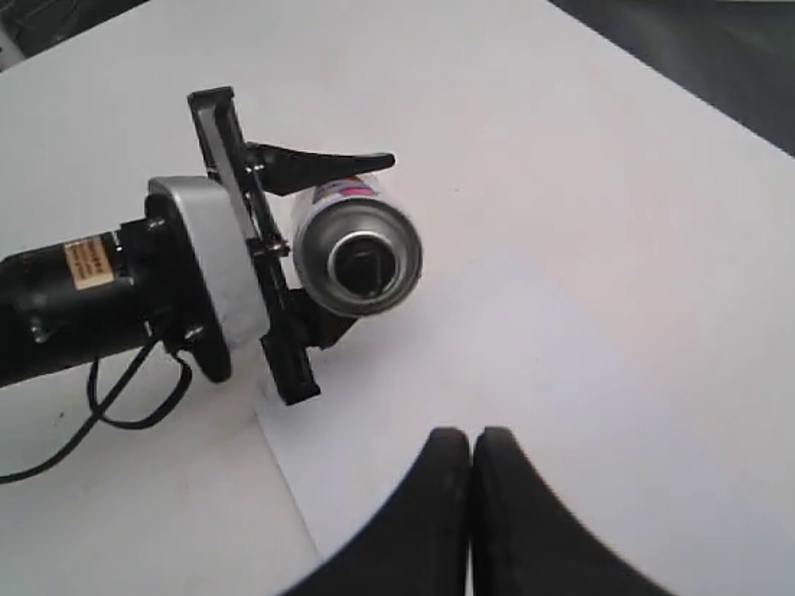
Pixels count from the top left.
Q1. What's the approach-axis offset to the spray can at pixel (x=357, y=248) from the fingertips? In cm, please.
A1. 21.8 cm

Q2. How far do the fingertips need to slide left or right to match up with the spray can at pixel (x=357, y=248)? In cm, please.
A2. 4.7 cm left

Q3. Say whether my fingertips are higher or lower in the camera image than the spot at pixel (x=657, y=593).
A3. higher

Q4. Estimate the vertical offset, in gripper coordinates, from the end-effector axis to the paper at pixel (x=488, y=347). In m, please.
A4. 0.114 m down

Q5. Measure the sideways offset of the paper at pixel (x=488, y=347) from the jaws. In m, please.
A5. 0.021 m right

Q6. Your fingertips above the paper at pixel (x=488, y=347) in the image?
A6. no

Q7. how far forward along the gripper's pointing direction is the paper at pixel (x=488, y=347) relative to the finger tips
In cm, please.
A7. 34.6 cm

